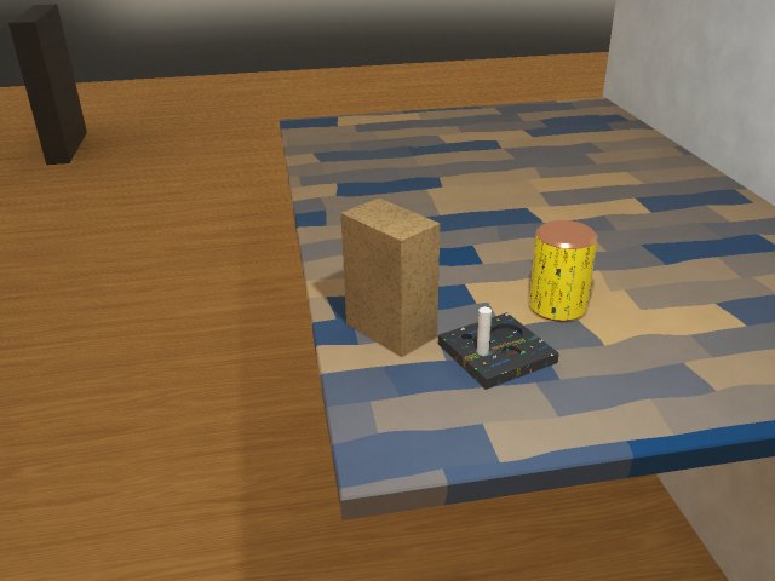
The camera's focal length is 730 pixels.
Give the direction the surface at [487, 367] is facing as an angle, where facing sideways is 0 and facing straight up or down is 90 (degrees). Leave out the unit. 90
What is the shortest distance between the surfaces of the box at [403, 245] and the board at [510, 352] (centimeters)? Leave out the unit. 1.1
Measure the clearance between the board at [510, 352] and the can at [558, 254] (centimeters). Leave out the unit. 4.1
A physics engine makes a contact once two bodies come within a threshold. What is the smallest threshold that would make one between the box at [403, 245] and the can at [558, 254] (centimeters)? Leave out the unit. 13.6
